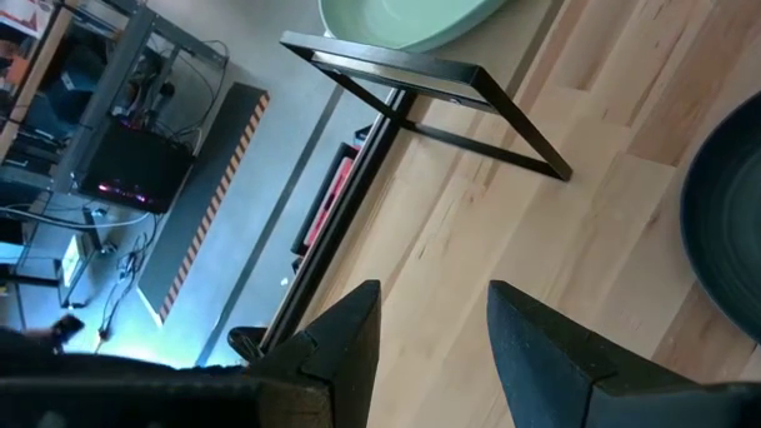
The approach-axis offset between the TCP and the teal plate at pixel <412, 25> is 0.23 m.
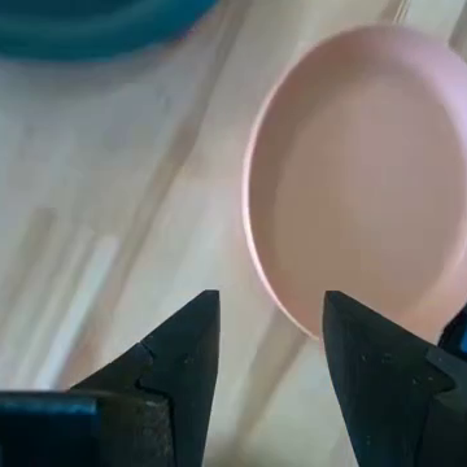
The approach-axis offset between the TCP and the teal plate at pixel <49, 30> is 0.08 m.
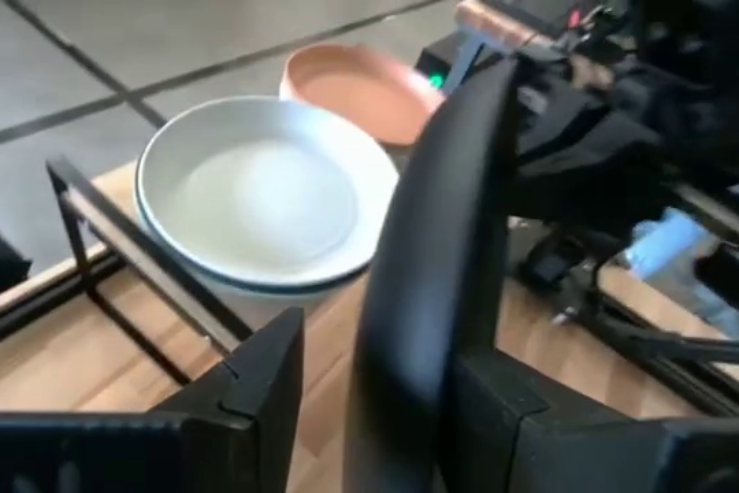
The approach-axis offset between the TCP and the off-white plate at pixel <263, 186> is 0.26 m.
